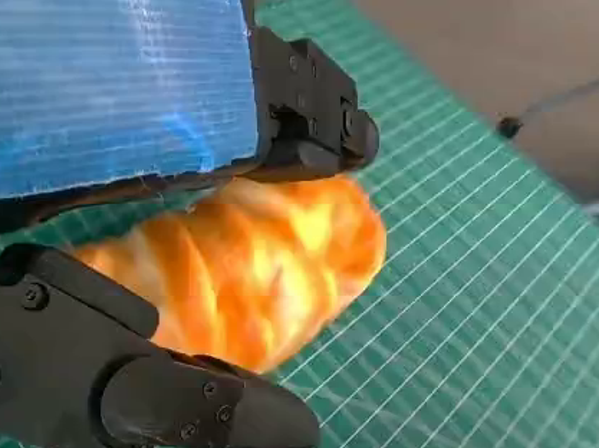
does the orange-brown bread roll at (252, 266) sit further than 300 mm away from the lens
No.
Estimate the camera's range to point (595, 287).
~268 mm.
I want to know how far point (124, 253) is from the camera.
~148 mm.
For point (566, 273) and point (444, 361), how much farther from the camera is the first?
~50 mm.
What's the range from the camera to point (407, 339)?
~217 mm.
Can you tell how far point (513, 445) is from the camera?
~206 mm.
